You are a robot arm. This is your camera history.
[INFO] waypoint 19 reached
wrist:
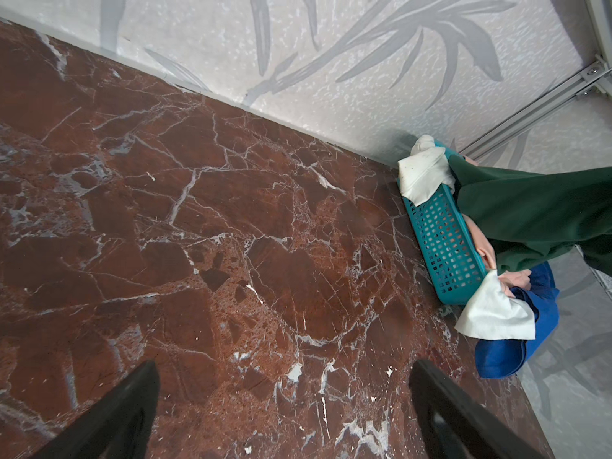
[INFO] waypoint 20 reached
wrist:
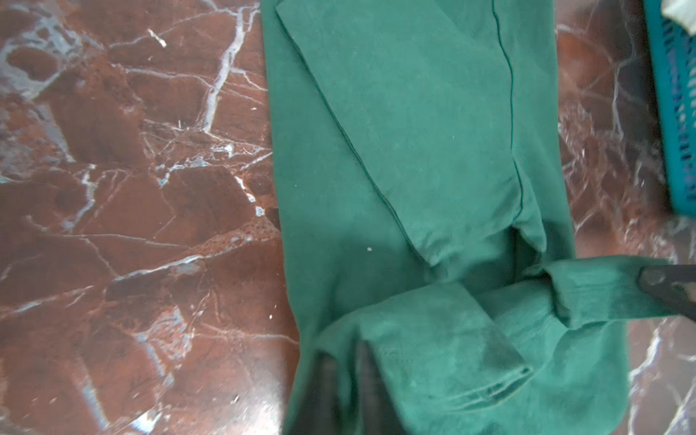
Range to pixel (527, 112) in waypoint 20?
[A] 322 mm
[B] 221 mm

[B] 221 mm

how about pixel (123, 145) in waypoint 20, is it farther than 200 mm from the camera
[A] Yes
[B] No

[B] No

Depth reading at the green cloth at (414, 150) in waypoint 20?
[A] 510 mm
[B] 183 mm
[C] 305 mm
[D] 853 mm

[B] 183 mm

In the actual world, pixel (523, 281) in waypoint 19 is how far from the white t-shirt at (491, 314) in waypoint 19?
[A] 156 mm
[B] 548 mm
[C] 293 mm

[A] 156 mm

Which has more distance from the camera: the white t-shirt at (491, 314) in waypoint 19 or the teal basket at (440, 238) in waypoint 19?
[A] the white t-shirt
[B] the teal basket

[B] the teal basket

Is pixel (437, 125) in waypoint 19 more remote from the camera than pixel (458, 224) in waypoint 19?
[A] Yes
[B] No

[A] Yes

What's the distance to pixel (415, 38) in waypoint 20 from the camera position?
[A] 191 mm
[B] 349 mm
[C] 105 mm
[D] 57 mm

[A] 191 mm

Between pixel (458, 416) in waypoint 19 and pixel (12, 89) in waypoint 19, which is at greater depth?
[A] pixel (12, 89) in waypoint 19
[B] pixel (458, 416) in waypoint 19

[A] pixel (12, 89) in waypoint 19

